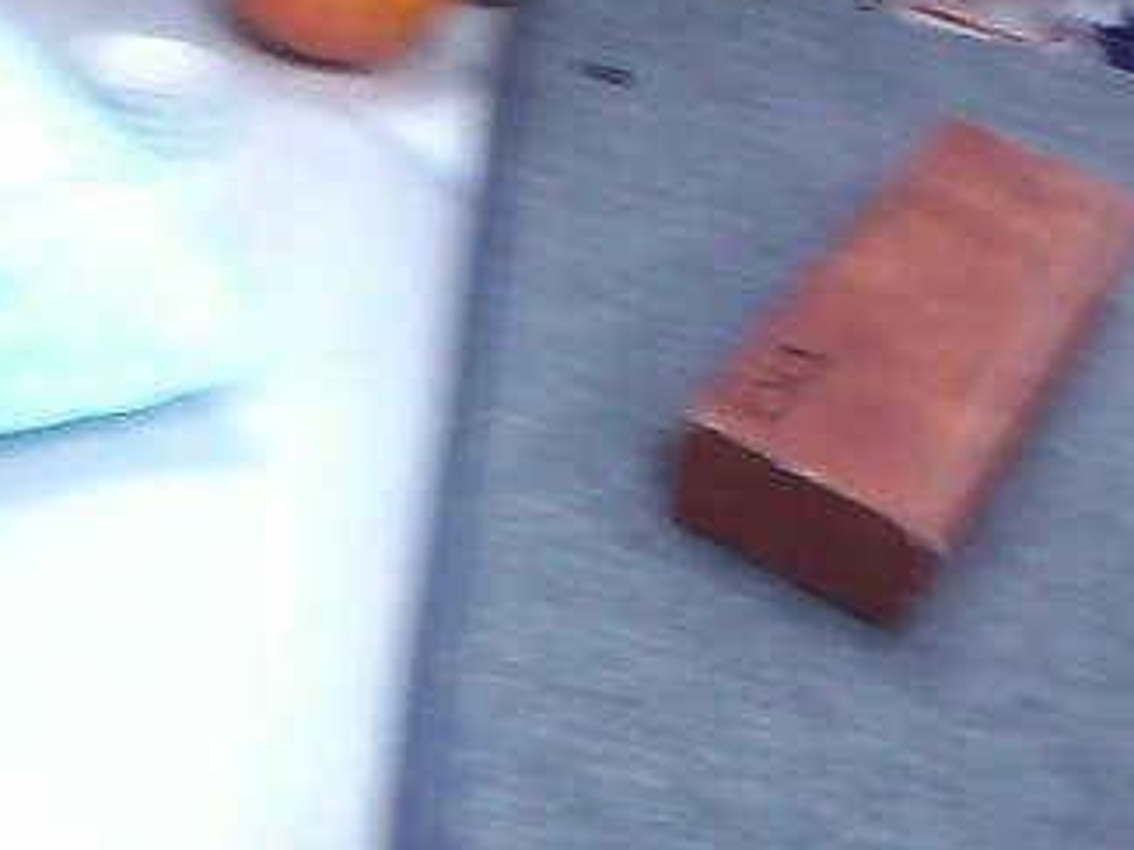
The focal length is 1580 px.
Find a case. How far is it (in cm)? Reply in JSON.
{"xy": [915, 358], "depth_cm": 37.8}
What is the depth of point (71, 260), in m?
0.346
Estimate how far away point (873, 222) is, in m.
0.416
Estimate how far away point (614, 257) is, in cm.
43.0
